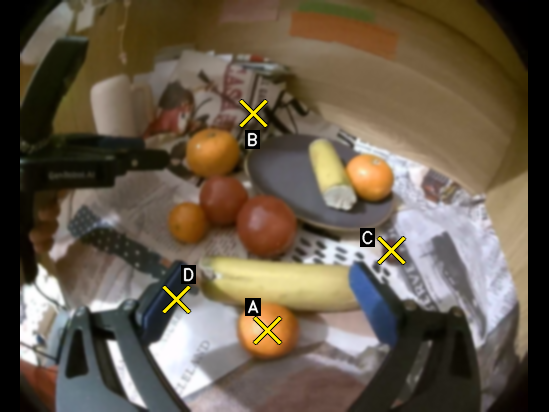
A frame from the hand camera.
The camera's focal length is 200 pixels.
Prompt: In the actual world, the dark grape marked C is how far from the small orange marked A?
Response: About 14.7 cm.

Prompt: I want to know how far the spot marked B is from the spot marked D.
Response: About 30.2 cm.

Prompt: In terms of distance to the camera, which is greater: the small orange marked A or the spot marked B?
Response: The spot marked B.

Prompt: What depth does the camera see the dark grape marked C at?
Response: About 16.7 cm.

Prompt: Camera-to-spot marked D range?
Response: About 8.3 cm.

